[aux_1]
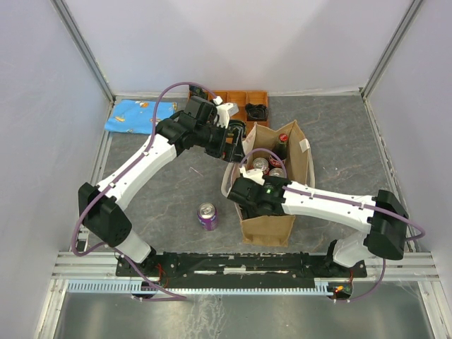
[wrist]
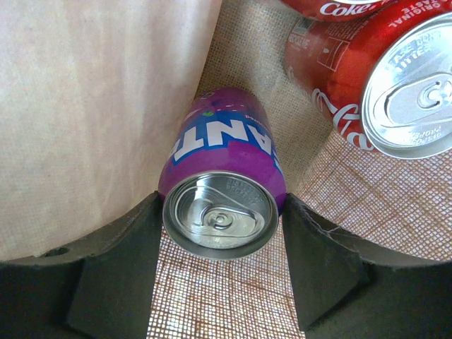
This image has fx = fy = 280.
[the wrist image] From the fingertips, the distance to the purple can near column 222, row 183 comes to 3.4 cm.
